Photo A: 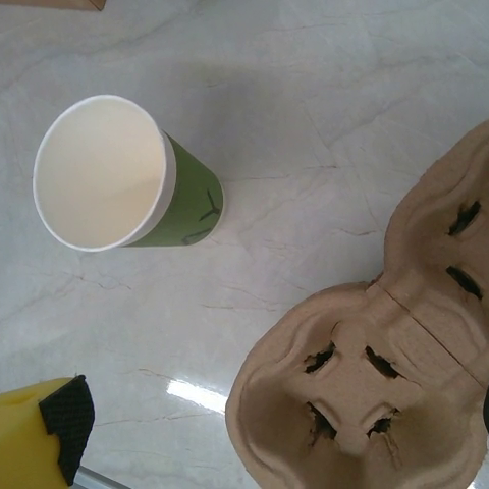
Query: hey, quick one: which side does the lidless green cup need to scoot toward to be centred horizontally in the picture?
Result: Right
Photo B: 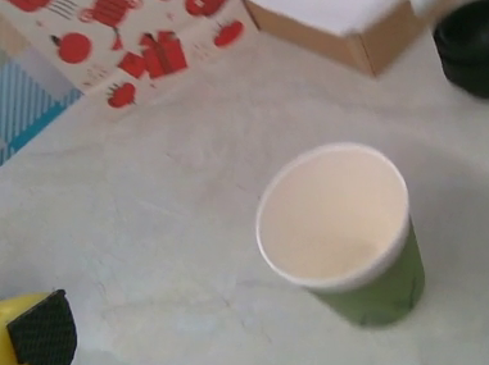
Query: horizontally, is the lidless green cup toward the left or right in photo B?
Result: Right
